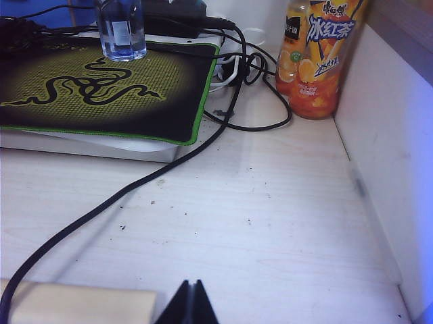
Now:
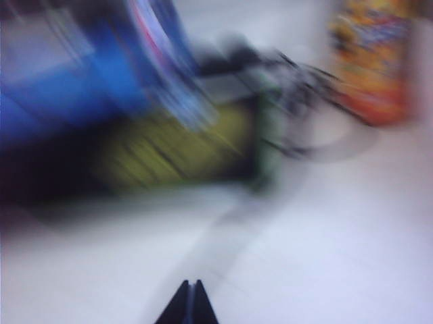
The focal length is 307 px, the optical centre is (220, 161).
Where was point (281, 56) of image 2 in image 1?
[234, 26]
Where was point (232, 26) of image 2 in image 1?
out of view
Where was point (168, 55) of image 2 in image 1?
out of view
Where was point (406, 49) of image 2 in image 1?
[348, 55]
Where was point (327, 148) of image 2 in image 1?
[255, 129]
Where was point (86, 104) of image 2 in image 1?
out of view
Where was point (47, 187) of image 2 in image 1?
out of view
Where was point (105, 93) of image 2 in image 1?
out of view
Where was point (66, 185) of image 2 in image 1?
out of view
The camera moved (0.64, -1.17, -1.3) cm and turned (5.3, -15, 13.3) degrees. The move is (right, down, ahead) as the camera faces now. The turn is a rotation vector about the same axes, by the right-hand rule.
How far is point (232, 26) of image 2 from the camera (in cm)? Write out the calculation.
Same point in image 1: out of view, so can't triangulate
Estimated depth ≈ 65.7 cm
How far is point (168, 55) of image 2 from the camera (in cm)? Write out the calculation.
Same point in image 1: out of view, so can't triangulate
Estimated depth ≈ 39.6 cm
